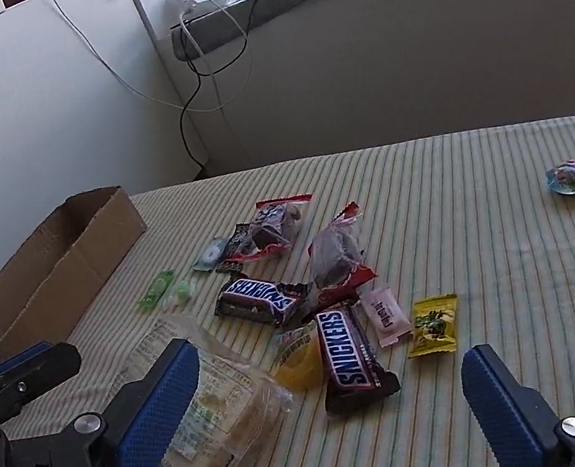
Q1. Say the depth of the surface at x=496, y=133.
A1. Looks like 13.0 in.

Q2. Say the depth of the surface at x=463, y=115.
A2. Looks like 25.2 in.

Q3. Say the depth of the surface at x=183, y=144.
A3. Looks like 32.7 in.

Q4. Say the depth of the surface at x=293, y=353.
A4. Looks like 8.7 in.

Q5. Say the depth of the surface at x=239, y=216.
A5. Looks like 15.5 in.

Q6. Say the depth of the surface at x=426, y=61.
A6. Looks like 23.7 in.

